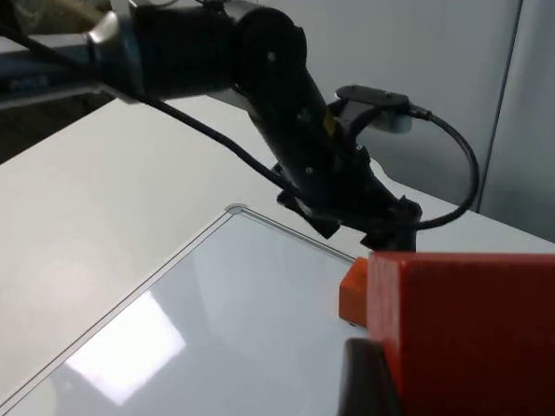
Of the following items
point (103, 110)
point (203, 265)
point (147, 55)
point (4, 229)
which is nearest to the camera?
point (147, 55)

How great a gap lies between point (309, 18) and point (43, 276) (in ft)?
1.648

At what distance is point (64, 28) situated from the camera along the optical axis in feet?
6.087

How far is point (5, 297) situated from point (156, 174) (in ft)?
0.879

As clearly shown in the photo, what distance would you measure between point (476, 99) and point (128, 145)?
1.709ft

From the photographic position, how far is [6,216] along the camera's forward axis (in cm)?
79.2

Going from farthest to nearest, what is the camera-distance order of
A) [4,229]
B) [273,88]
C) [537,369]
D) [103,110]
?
[103,110], [4,229], [273,88], [537,369]

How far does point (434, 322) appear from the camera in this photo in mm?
94

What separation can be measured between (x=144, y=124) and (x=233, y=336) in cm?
47.5

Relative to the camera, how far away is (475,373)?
0.093m

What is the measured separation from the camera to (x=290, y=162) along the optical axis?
1.443 feet

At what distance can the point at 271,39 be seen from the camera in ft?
1.203

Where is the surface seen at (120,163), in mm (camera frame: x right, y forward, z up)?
(-238, 870, 67)

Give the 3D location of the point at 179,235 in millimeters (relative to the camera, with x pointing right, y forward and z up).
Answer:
(-127, 738, -36)

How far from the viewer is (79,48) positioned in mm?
333

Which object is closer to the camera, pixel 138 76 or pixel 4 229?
pixel 138 76

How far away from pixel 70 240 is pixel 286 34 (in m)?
0.491

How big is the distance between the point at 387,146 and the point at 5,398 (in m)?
0.600

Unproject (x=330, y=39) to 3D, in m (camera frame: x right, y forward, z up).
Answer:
(0.076, 0.822, 0.240)

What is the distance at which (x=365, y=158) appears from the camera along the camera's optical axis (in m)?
0.461

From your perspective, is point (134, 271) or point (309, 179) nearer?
point (309, 179)

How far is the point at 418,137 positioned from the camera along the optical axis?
814 millimetres

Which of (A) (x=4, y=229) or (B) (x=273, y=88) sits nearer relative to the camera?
(B) (x=273, y=88)
